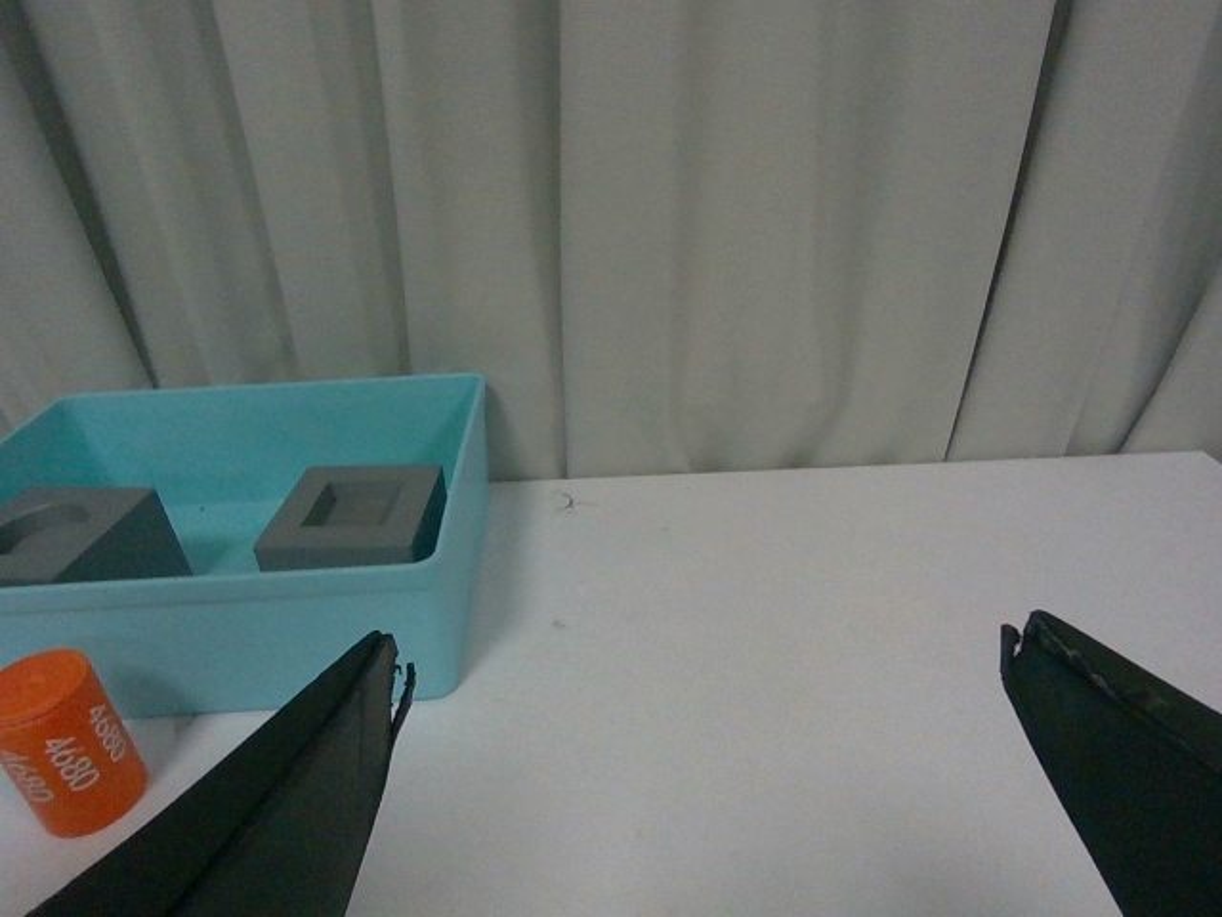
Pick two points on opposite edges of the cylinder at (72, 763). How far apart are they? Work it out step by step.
Actual size ≈ 9.1 cm
Edges: (17, 661), (106, 826)
Size in the image = √((106 - 17)² + (826 - 661)²) = 187 px
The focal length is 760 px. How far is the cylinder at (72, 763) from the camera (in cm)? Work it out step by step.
Distance from the camera = focal length · actual size / size in the image = 760 · 9.1 / 187 = 37.0 cm
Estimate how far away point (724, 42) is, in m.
0.464
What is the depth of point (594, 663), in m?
0.457
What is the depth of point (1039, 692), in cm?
9.5
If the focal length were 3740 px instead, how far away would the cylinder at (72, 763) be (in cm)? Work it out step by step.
Distance from the camera = focal length · actual size / size in the image = 3740 · 9.1 / 187 = 182.0 cm
